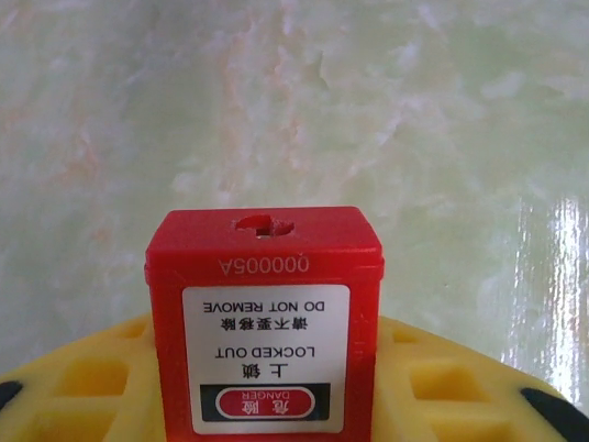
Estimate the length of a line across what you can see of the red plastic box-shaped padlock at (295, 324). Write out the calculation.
Real size ≈ 3.6 cm
Opposite edges: (154, 324), (376, 324)
Size in pixels = 376 - 154 = 222 px
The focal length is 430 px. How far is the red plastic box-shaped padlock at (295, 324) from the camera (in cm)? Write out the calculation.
Distance from the camera = focal length · real size / size in pixels = 430 · 3.6 / 222 = 7.0 cm
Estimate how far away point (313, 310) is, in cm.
6.9
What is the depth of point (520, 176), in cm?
22.3
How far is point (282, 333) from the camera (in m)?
0.07
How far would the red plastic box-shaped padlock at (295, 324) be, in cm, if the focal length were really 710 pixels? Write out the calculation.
Distance from the camera = focal length · real size / size in pixels = 710 · 3.6 / 222 = 11.5 cm
